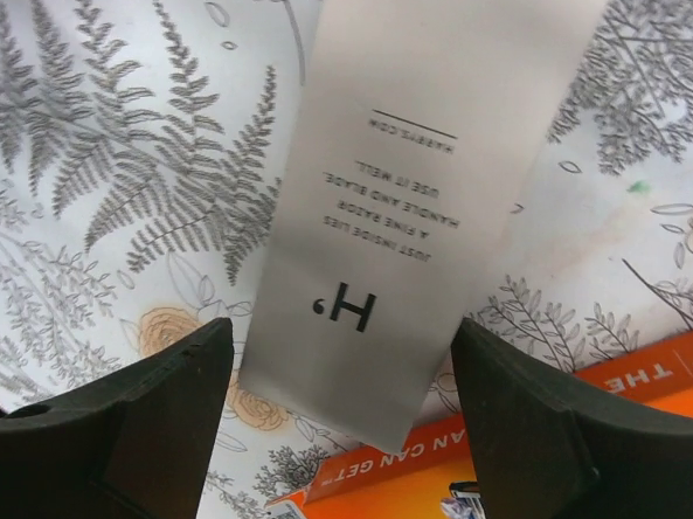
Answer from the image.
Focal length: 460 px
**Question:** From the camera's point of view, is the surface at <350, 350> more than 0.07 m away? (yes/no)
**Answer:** yes

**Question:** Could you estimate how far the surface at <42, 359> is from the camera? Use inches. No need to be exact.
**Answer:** 9 in

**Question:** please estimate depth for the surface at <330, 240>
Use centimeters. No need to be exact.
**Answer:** 12 cm

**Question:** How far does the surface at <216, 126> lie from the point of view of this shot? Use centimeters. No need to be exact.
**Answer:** 15 cm

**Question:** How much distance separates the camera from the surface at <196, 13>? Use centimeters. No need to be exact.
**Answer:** 14 cm

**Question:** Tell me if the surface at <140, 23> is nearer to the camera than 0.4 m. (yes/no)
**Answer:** yes

